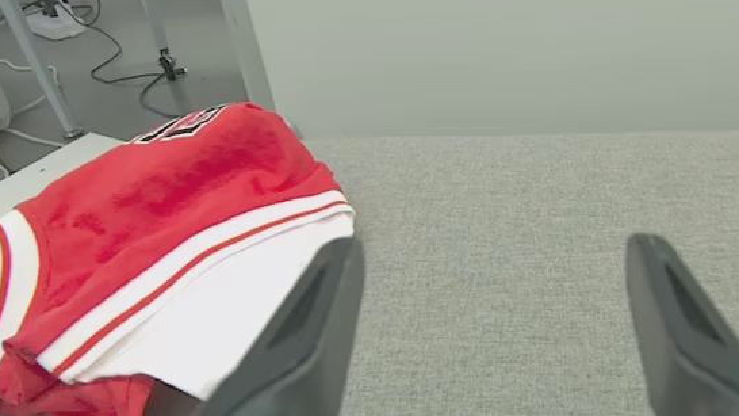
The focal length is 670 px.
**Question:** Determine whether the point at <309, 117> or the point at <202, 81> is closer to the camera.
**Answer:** point at <309, 117>

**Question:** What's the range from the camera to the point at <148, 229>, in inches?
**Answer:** 12.6

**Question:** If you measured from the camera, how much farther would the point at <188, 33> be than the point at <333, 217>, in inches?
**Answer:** 49.5

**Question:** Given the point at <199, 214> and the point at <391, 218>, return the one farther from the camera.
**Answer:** point at <391, 218>

